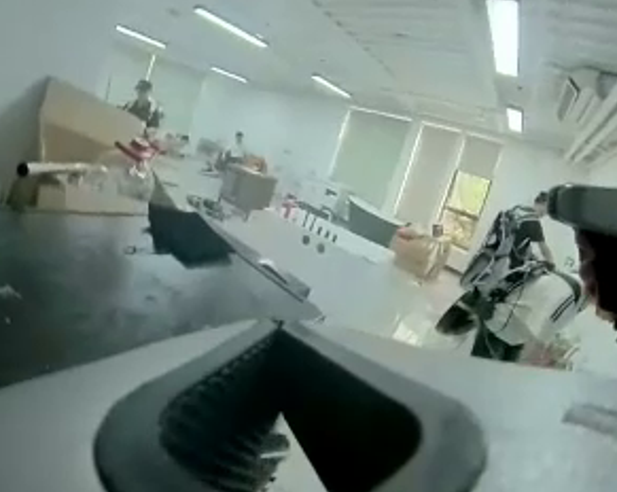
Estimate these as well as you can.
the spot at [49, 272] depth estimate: 42.6 centimetres
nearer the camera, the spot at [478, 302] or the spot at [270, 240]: the spot at [478, 302]
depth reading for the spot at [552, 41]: 184.7 centimetres
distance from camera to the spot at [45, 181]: 71.9 centimetres
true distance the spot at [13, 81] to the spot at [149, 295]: 129.3 centimetres
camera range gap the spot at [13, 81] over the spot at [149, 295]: 39.6 centimetres
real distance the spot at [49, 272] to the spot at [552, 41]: 314.9 centimetres
